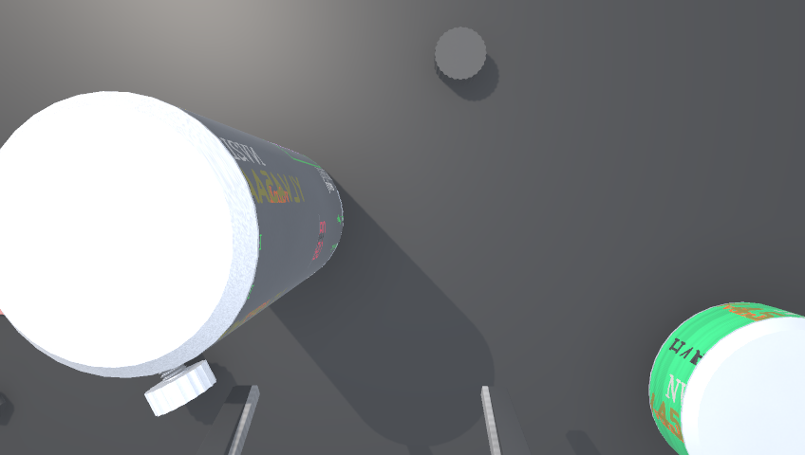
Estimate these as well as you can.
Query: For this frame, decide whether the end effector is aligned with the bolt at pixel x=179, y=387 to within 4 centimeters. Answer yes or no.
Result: No.
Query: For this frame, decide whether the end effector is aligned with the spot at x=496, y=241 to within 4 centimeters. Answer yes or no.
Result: No.
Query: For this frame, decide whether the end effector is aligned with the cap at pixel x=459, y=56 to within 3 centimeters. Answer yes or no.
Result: No.
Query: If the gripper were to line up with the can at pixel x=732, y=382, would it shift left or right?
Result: Looks like right.
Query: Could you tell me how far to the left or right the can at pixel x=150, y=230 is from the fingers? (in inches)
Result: About 1.8 inches left, I think.
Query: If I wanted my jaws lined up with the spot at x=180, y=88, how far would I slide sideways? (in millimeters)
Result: Something like 99 millimeters left.
